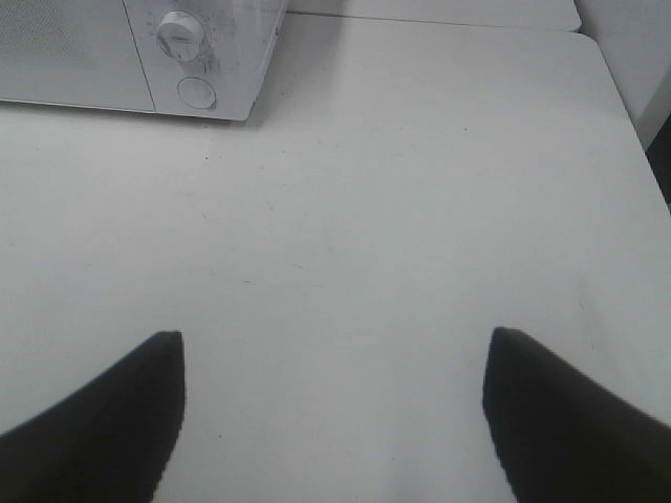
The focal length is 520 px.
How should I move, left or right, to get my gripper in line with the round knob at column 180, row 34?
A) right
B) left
B)
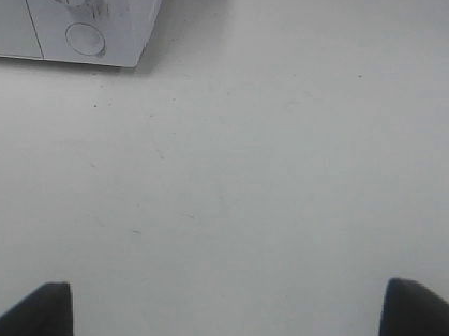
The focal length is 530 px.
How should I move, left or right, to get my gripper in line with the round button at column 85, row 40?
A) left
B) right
A)
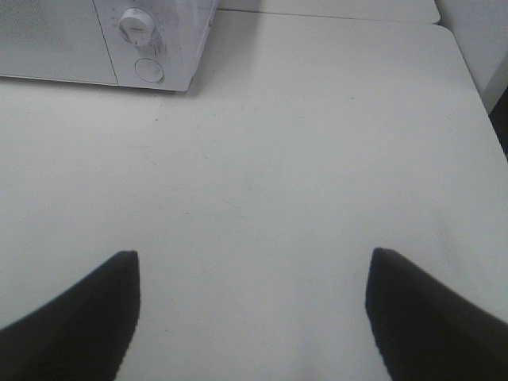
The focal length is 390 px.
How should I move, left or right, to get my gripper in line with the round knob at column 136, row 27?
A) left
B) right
A)
